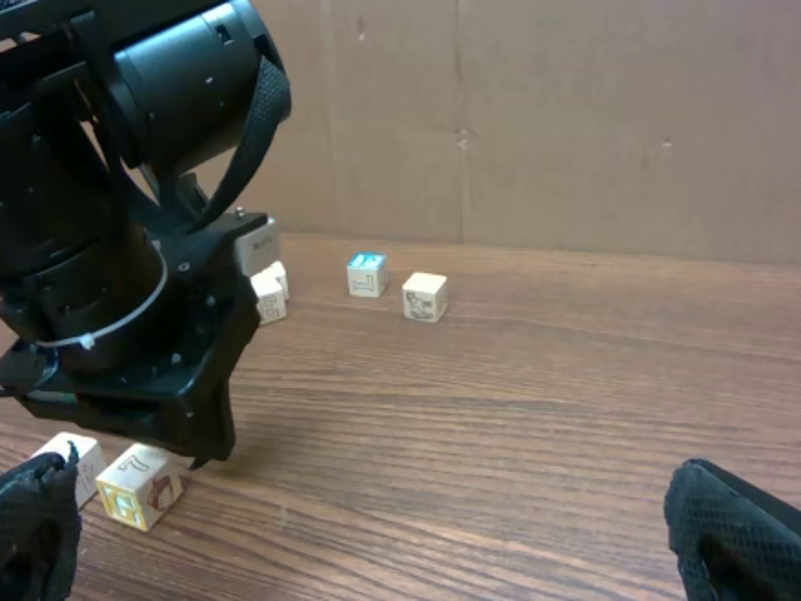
Q: To push the pale cube at 90,454 off the farther of the photo's left and right edges, which side of it do I poke, left or right? Answer in JSON.
A: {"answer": "left"}
Q: For the small cube at 139,483 to be kept by the crop, which half of the frame should be trimmed off, right or left? Answer in JSON.
A: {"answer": "right"}
